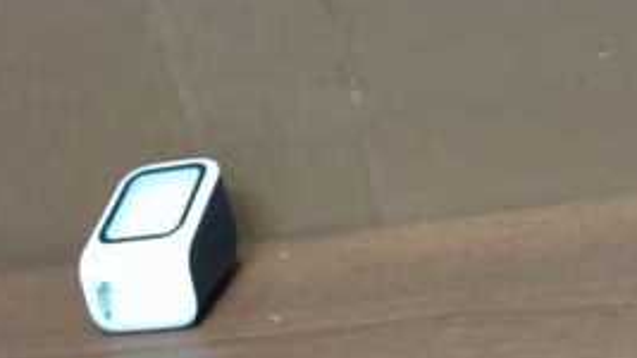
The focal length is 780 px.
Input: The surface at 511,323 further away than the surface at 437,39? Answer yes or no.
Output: No
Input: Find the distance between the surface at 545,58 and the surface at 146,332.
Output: 36cm
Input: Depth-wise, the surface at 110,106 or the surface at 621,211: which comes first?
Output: The surface at 621,211
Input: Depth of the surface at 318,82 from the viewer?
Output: 64cm
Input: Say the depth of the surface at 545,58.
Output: 58cm
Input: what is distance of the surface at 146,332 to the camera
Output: 58cm
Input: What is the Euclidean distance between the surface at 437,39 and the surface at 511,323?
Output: 24cm
